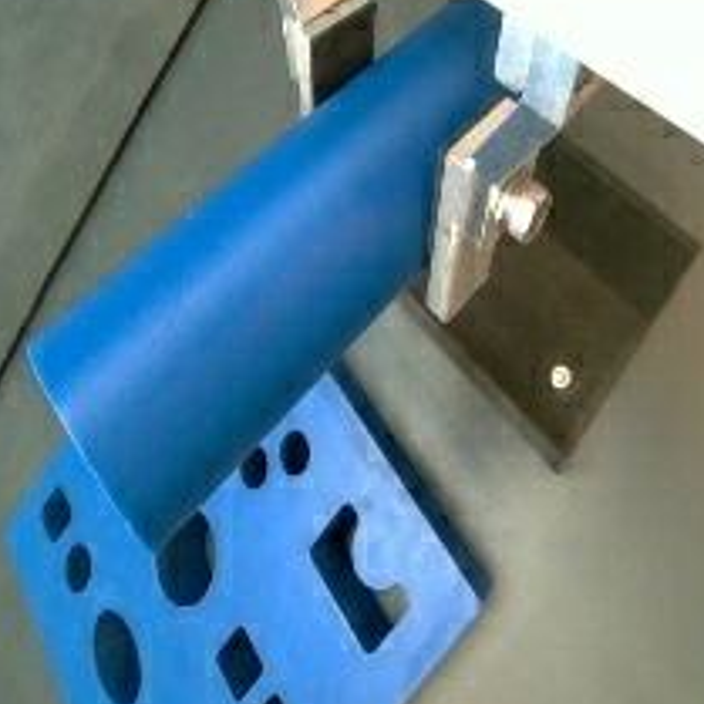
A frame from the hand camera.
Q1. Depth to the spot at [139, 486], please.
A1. 3.9 inches.

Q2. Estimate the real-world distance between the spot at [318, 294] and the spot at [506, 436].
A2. 8.3 inches.

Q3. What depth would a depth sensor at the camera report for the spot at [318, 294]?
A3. 4.6 inches.

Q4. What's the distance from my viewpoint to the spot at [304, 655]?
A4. 10.9 inches.

